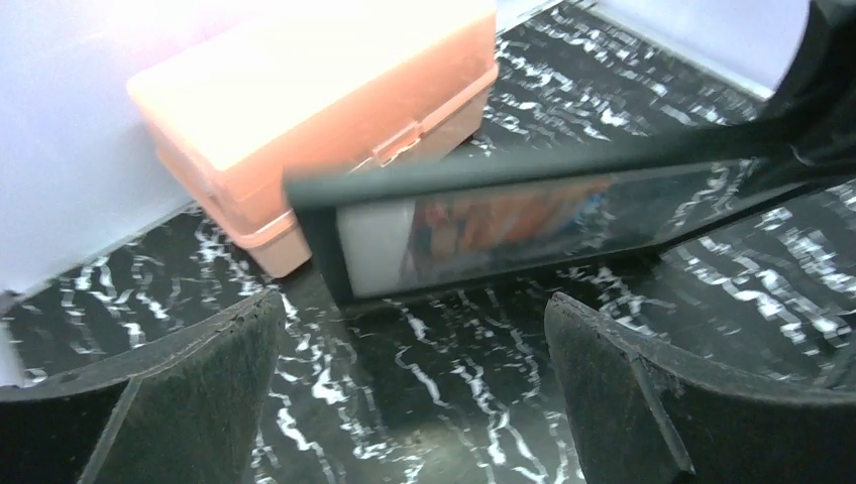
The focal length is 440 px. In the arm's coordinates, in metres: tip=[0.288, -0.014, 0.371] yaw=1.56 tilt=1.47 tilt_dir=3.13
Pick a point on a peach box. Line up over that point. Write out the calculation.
Peach box: at (303, 111)
Where the gripper would land: (419, 456)
Gap right in the picture ~ -0.114 m
Gap up in the picture ~ 0.280 m
Picture right, in the arm's axes = (cos(yaw), sin(yaw)) = (cos(1.56), sin(1.56)) = (0.011, 1.000)
Picture up, in the arm's axes = (-sin(yaw), cos(yaw)) = (-1.000, 0.011)
Move = gap right * picture right + gap up * picture up = -0.114 * (0.011, 1.000) + 0.280 * (-1.000, 0.011) = (-0.281, -0.111) m
New position = tip + move = (0.288, -0.014) + (-0.281, -0.111) = (0.007, -0.125) m
Distance to move = sqrt((-0.281)**2 + (-0.111)**2) = 0.302 m
Lined up before the move (within 0.02 m)? 0.302 >= 0.02, so no
